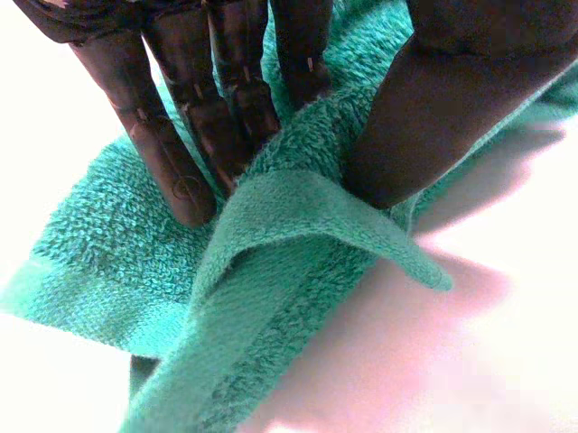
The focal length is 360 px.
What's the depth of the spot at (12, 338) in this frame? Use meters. 0.29
